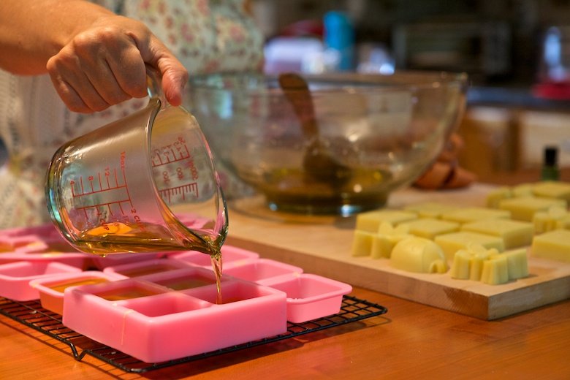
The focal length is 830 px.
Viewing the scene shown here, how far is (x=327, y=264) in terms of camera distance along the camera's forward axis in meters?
1.18

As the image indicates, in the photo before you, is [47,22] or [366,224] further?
[366,224]

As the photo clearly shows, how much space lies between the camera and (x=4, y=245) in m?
1.19

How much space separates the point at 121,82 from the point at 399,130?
65cm

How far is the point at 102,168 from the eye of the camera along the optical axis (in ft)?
2.92

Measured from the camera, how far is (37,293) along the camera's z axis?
1.00 m

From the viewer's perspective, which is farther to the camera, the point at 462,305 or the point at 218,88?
the point at 218,88

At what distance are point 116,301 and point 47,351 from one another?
9 cm

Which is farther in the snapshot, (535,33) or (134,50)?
(535,33)

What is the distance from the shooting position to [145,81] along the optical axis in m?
0.92

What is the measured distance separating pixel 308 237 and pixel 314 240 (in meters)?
0.03

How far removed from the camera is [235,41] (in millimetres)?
1774

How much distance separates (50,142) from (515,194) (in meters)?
0.88

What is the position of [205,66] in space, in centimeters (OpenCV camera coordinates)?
(-17, -26, 174)

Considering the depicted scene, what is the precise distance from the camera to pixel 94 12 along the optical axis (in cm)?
98

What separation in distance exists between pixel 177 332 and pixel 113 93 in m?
0.28

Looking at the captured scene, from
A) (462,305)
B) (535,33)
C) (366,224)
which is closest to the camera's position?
(462,305)

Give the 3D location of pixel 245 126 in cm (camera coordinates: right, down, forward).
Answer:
(-7, -11, 145)

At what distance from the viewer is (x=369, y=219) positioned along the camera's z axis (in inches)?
50.8

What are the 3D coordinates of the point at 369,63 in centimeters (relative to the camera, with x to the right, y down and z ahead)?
(46, -68, 446)

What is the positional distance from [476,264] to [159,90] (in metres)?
0.45

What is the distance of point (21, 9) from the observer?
106 cm

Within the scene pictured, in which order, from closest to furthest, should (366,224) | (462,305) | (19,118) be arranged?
(462,305) → (366,224) → (19,118)
